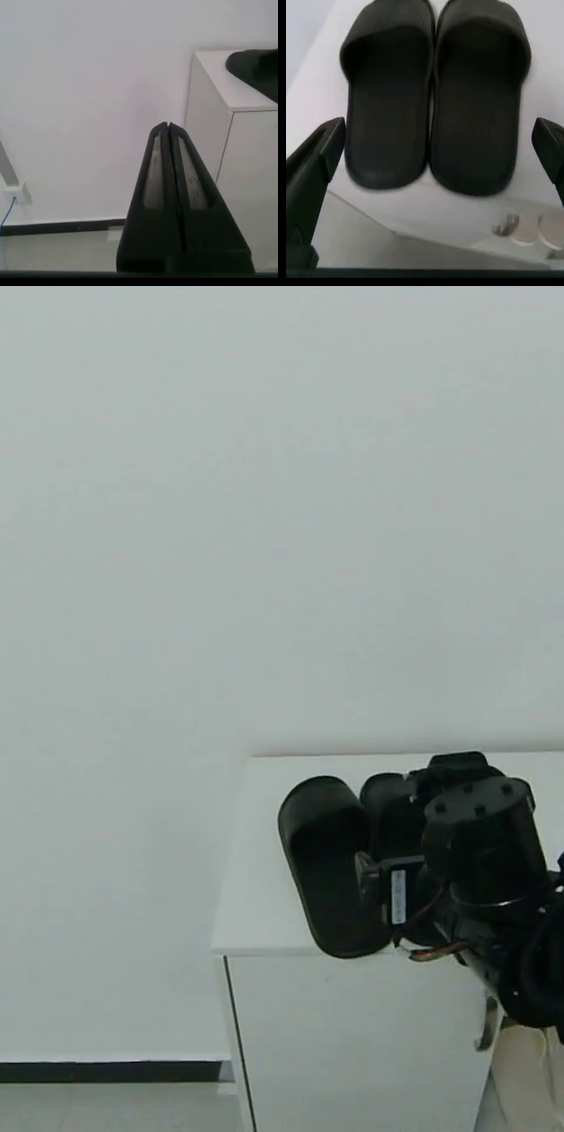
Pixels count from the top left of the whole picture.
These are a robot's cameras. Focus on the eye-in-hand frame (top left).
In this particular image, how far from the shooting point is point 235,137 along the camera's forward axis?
353 millimetres

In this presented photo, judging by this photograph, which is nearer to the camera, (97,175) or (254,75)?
(254,75)

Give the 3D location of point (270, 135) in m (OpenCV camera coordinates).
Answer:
(0.187, -0.005, 0.355)

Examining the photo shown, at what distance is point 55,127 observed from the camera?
2.027 ft

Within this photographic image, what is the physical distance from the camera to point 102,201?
80.2 cm

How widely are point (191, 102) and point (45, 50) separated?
31.3 centimetres

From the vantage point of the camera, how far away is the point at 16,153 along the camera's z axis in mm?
661

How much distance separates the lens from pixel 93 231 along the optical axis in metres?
0.89

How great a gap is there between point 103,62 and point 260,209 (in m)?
0.42

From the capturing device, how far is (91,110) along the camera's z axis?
0.59 meters

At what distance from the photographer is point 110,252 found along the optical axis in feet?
2.73

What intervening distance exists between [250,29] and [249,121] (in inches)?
10.35

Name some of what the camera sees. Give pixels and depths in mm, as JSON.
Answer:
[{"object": "cabinet", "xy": [264, 154], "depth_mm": 380}]

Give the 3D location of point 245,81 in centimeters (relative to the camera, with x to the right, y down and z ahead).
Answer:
(16.7, -9.0, 39.5)

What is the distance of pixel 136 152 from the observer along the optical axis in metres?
0.68

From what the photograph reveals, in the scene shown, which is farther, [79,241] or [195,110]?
[79,241]

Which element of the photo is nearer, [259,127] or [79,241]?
[259,127]

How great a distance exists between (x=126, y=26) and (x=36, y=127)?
0.32 metres
